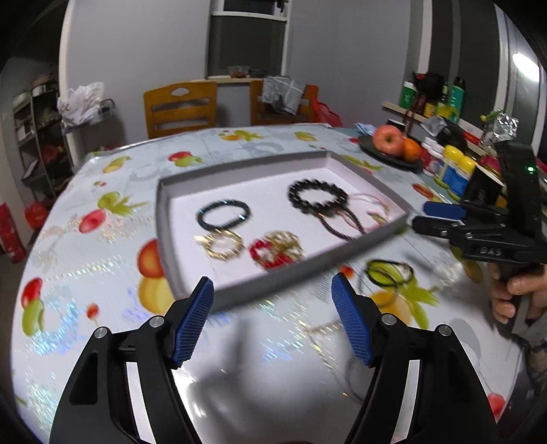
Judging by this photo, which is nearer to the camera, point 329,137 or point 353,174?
point 353,174

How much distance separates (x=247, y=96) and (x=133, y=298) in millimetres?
1317

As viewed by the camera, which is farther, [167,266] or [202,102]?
[202,102]

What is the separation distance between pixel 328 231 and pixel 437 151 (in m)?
0.459

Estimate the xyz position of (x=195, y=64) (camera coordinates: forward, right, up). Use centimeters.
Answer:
(88.5, -45.0, 93.0)

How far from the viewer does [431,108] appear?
66.2cm

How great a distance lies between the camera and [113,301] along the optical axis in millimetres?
146

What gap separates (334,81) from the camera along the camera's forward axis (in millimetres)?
1209

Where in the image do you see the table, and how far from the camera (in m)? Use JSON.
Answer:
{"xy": [102, 246], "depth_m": 0.194}

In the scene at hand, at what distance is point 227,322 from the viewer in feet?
0.500

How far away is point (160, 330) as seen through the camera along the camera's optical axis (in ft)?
0.218

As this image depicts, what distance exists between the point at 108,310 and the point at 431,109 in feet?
3.968

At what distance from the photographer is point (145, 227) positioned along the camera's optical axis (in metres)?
0.226

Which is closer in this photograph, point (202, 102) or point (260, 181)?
point (260, 181)

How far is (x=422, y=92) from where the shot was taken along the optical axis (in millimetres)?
699

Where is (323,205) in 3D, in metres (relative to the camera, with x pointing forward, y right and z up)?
(0.261, 0.063, 0.026)

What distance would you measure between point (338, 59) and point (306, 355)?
5.409 ft

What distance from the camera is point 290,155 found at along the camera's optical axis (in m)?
0.330
